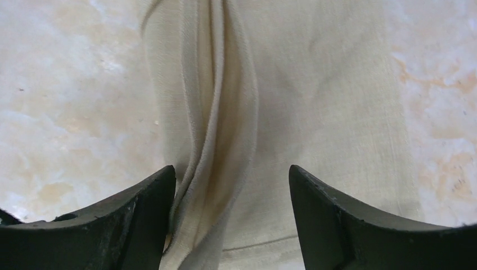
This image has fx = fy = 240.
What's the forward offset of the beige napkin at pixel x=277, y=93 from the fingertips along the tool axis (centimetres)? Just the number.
5.9
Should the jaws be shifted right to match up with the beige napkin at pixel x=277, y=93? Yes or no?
Yes
